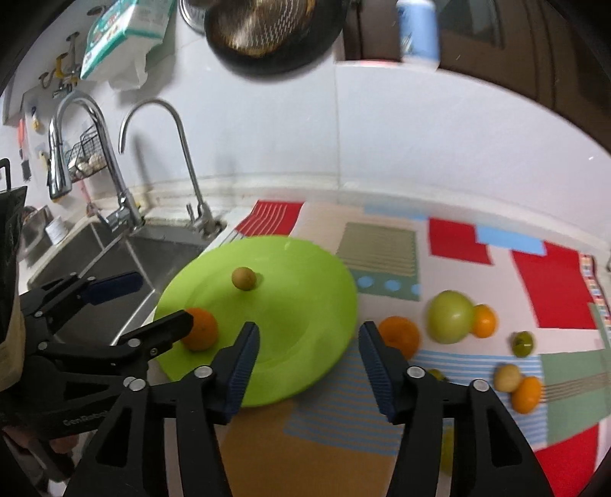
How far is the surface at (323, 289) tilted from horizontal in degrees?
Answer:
18 deg.
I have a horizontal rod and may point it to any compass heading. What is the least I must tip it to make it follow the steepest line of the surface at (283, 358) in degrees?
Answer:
23 deg.
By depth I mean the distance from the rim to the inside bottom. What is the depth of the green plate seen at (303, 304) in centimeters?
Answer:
1.7 cm.
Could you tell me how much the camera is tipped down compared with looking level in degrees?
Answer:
37 deg.
